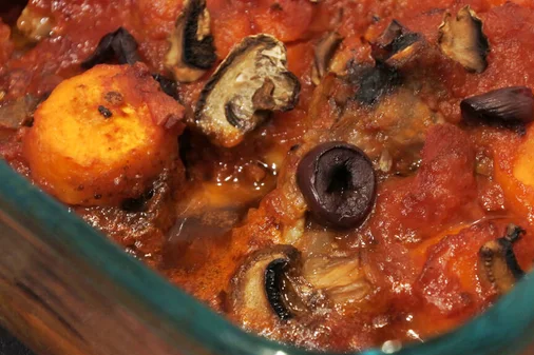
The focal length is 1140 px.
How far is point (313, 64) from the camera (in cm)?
27.6
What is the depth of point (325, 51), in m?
0.274
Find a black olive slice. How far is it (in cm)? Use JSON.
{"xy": [337, 184], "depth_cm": 24.9}
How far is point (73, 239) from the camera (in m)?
0.205
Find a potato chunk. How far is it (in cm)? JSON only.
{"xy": [102, 137], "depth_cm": 25.3}
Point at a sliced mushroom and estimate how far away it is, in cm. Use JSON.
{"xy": [246, 90], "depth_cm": 26.4}
